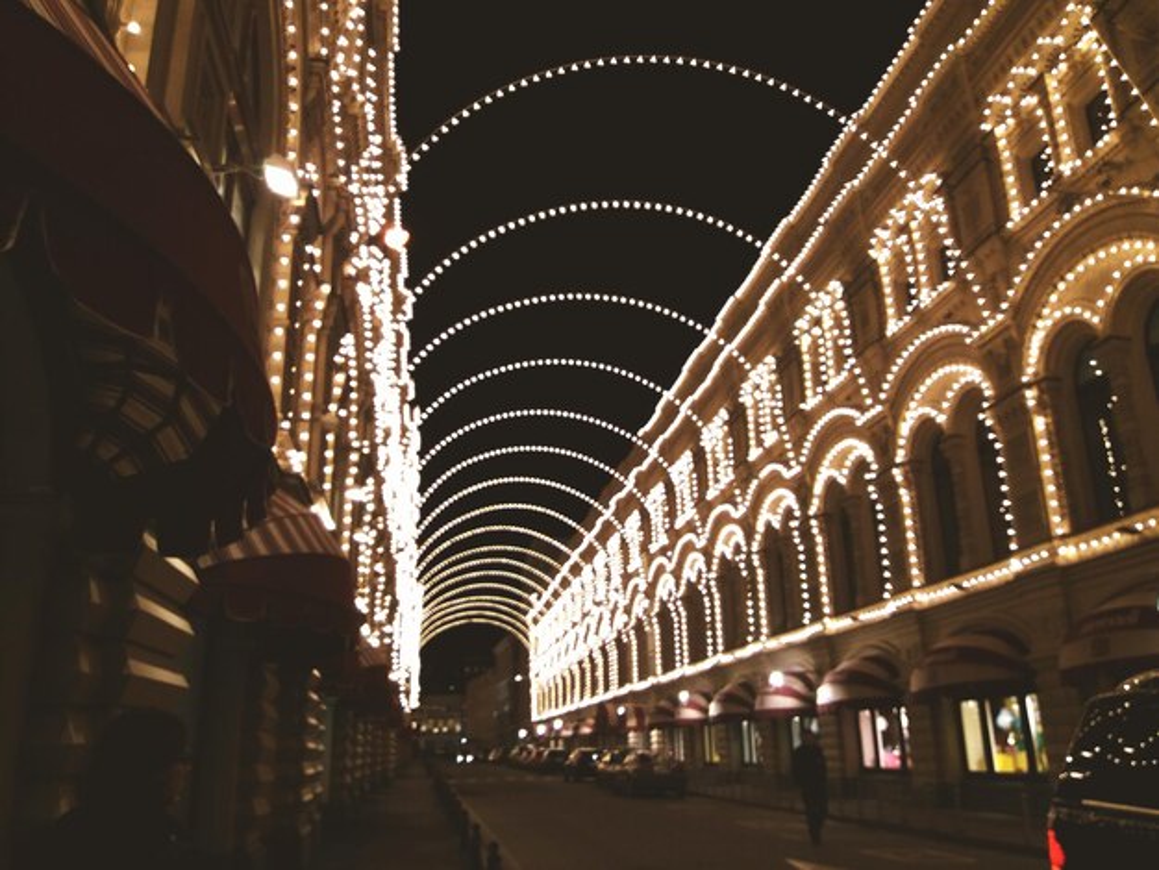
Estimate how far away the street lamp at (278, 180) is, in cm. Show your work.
Opposite edges: (268, 157), (293, 200)
Actual size ≈ 32.4 cm
Apparent size = √((293 − 268)² + (200 − 157)²) = 50 px
Focal length ≈ 1040 px
Depth = focal length × actual size / apparent size = 1040 × 32.4 / 50 = 673.9 cm
